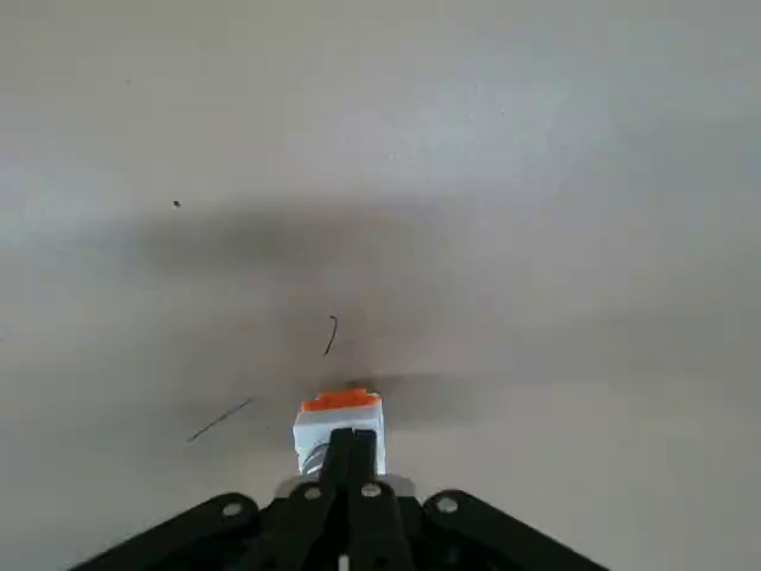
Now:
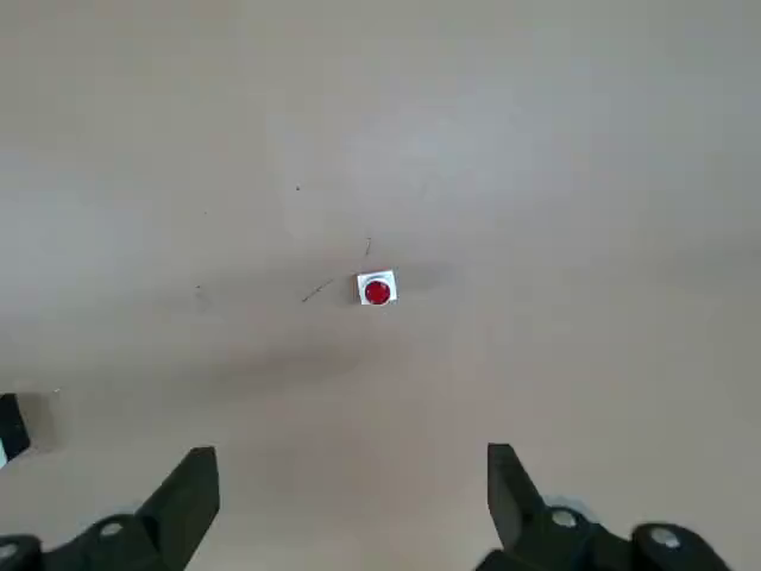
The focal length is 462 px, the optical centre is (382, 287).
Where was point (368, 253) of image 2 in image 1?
[327, 352]
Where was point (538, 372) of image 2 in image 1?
out of view
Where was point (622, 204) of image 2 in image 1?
out of view
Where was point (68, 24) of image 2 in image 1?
out of view
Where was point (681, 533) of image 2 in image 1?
on the gripper
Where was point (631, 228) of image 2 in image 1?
out of view
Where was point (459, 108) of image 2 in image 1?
[556, 32]
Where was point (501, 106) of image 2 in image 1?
[655, 31]
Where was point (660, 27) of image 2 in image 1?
out of view
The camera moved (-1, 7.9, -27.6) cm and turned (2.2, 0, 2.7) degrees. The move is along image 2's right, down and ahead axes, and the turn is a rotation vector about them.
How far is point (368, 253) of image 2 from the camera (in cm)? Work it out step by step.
Same point in image 1: (327, 352)
Lens distortion: small
Without the rotation = (327, 352) rotated by (-2.2, 0, -2.7) degrees = (330, 373)
Shift in y = 373 - 253 = 120 px
Pixels from centre = 373 - 287 = 86 px
Depth = (focal length * move down - pixels from centre * move ahead) / shift = (462 * 7.9 - 86 * (-27.6)) / 120 = (3649.8 - (-2373.6)) / 120 = 6023.4 / 120 = 50.2 cm
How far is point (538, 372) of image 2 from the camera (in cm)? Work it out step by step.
Same point in image 1: out of view, so can't triangulate
Depth by eye: about 53.5 cm
